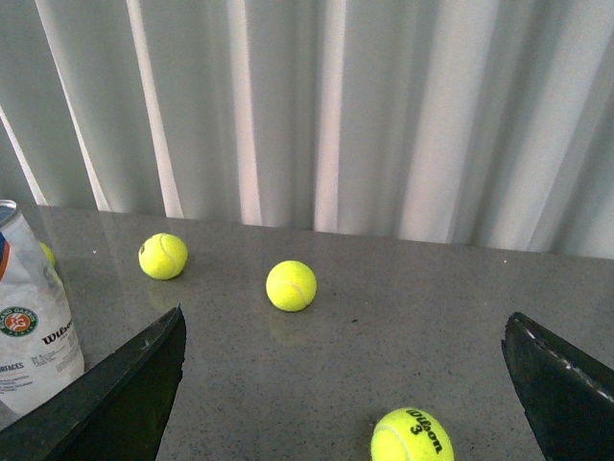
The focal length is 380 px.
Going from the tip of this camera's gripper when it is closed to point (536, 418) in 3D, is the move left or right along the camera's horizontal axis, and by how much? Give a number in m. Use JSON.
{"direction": "right", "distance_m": 0.045}

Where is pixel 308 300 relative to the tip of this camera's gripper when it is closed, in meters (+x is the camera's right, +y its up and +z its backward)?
(-0.007, -0.064, -0.407)

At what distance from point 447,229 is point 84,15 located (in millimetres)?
681

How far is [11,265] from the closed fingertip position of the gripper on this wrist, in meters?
0.295

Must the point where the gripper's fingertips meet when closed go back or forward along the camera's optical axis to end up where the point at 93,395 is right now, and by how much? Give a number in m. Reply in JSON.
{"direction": "back", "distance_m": 0.033}

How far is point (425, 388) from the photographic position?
0.416 metres

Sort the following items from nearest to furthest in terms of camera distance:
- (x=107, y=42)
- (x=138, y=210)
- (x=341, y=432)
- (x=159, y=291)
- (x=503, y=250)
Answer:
(x=341, y=432)
(x=159, y=291)
(x=107, y=42)
(x=503, y=250)
(x=138, y=210)

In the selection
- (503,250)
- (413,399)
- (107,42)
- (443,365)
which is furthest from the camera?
(503,250)

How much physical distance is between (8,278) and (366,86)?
0.494 metres

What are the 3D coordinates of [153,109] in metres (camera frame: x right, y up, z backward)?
(-0.252, 0.207, -0.623)

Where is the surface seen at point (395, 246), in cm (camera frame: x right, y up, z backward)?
(15.6, -2.0, -67.8)

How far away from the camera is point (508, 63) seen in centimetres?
54.9

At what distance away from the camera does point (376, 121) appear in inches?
23.74

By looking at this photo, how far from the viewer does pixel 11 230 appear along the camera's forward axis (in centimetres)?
28.3

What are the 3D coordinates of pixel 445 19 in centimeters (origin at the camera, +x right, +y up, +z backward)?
(18.9, 29.4, -51.7)

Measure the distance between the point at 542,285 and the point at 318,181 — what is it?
393 millimetres

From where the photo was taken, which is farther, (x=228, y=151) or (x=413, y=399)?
(x=228, y=151)

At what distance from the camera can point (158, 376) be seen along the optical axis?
3.29 inches

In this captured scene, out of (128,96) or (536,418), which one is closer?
(536,418)

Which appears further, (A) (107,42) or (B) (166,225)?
(B) (166,225)

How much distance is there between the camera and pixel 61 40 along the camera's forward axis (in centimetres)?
57.9

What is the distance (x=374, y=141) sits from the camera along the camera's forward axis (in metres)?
0.620

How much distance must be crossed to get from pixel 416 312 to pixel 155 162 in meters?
0.520

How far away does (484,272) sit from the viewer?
617mm

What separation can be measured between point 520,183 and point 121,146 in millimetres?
701

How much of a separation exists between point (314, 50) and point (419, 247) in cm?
36.9

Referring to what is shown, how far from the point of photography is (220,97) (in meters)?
0.639
